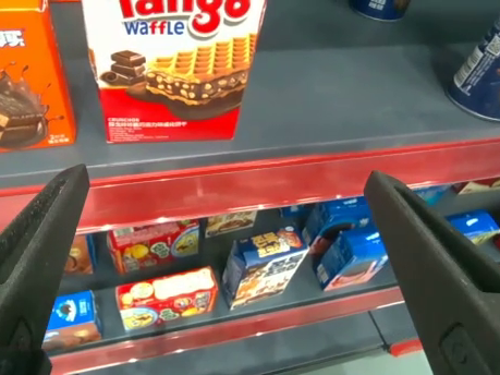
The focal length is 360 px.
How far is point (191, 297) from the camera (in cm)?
52.1
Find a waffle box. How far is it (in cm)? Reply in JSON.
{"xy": [172, 47], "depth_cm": 20.4}
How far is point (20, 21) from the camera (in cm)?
17.8
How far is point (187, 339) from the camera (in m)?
0.569
